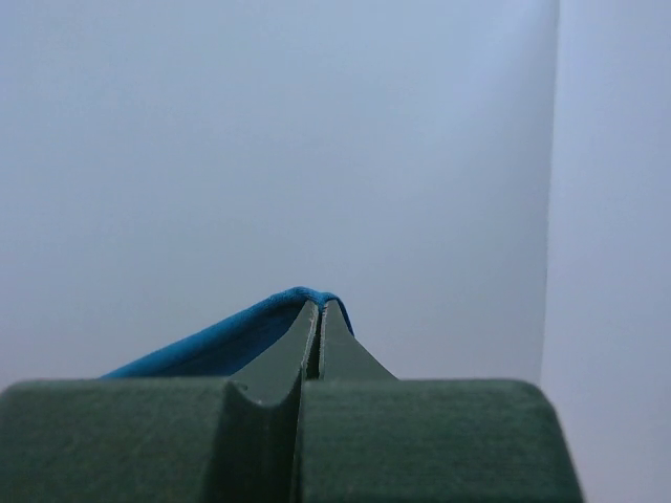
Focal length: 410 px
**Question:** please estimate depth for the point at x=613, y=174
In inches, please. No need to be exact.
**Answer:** roughly 18 in

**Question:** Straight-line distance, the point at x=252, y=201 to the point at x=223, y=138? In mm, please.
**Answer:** roughly 97 mm

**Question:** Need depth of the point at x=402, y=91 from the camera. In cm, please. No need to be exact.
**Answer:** roughly 56 cm

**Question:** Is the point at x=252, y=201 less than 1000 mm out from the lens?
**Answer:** yep

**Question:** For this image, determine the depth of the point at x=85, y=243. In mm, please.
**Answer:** roughly 639 mm

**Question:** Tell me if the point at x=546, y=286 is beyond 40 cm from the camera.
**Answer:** yep

